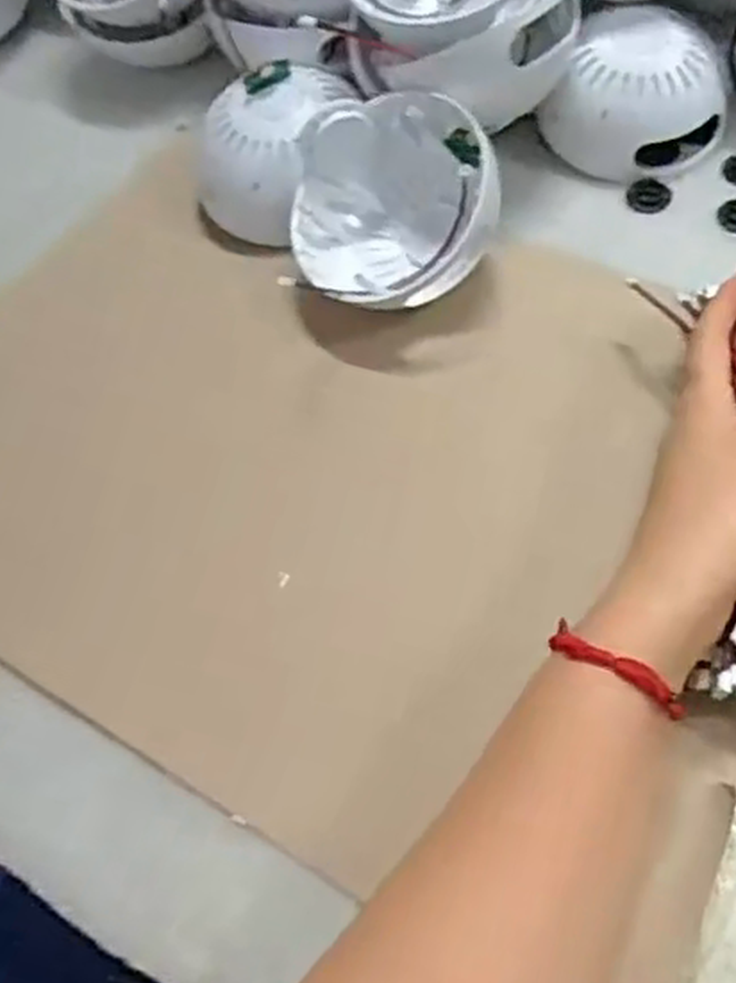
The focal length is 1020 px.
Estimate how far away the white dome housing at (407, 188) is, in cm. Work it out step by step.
Endpoints: (394, 93), (394, 310)
Physical size ~ 11.5 cm
Size in pixels = 310 - 93 = 217 px
Distance from the camera = focal length * physical size / size in pixels = 1020 * 11.5 / 217 = 54.1 cm
